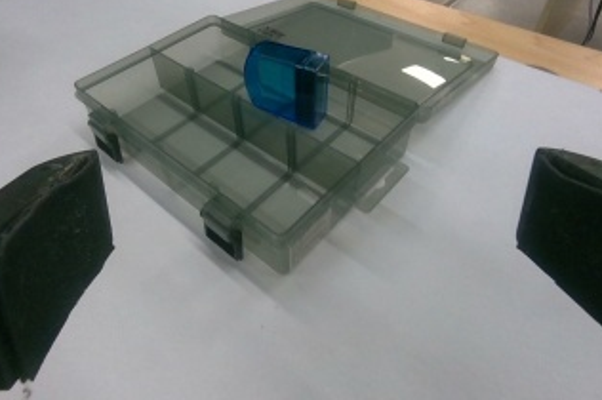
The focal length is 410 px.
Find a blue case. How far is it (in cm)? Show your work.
Position in the image: (288, 82)
Edge pixels: (244, 75), (328, 92)
Span in the image = sqrt((328 - 244)^2 + (92 - 75)^2) = 86 px
Physical span ≈ 6.1 cm
Distance from the camera = focal length * physical span / span in the image = 410 * 6.1 / 86 = 29.1 cm
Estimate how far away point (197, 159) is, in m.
0.288
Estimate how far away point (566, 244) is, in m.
0.078
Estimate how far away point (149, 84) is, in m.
0.331
